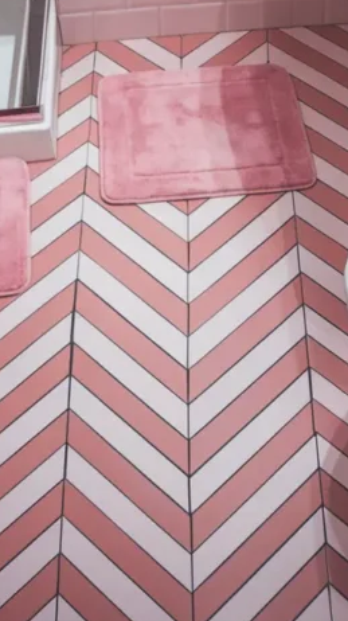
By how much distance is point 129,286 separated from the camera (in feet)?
8.83

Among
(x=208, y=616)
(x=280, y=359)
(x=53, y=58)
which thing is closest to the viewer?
(x=208, y=616)

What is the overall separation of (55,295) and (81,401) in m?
0.35

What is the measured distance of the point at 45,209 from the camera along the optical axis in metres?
2.92

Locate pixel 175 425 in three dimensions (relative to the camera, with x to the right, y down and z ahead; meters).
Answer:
(0.00, 0.24, 2.39)

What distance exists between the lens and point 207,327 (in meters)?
2.58

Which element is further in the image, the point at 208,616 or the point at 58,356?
the point at 58,356

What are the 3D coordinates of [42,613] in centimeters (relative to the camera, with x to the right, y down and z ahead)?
(-24, 55, 209)

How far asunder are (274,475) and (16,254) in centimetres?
92

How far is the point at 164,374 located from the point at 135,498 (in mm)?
332

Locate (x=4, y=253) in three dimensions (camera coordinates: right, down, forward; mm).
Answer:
(-430, -146, 2784)

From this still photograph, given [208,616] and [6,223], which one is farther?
[6,223]

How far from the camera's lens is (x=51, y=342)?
2577 millimetres

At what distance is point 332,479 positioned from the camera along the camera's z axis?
7.45 ft

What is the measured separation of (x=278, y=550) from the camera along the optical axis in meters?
2.16

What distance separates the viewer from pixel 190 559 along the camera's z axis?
85.0 inches

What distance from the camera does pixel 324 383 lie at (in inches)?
96.7

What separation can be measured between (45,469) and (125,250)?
2.25ft

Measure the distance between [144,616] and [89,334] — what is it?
72 cm

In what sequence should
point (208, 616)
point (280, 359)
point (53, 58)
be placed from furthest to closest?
1. point (53, 58)
2. point (280, 359)
3. point (208, 616)

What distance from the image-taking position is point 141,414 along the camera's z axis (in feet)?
7.91

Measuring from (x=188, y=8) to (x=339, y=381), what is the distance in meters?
1.51

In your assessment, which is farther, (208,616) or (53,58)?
(53,58)
